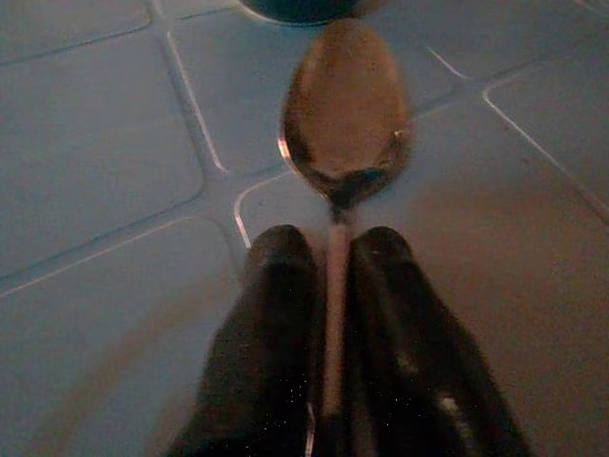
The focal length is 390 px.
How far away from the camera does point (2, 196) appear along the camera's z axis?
112 millimetres

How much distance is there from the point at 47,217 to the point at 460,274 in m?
0.115

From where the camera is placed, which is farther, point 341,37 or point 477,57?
point 477,57

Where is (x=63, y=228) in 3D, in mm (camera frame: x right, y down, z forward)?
(-68, 2, 108)

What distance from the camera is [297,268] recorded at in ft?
0.262

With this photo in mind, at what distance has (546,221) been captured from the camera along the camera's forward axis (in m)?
0.114

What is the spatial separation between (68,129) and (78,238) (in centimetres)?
4.5

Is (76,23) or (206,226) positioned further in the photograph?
(76,23)

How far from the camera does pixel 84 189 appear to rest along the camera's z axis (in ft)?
0.374

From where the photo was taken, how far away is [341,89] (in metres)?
0.127

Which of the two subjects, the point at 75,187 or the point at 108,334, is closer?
the point at 108,334

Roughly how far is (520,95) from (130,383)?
15.4 cm

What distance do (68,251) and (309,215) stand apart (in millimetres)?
67

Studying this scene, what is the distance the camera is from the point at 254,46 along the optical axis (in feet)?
0.503

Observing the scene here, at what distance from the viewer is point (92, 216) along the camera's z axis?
4.32 inches

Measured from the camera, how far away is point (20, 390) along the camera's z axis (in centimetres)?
8.6

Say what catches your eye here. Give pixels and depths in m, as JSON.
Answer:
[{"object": "metal spoon", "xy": [345, 110], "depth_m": 0.128}]

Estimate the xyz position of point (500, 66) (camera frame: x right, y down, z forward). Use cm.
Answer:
(7.5, -6.0, 14.8)
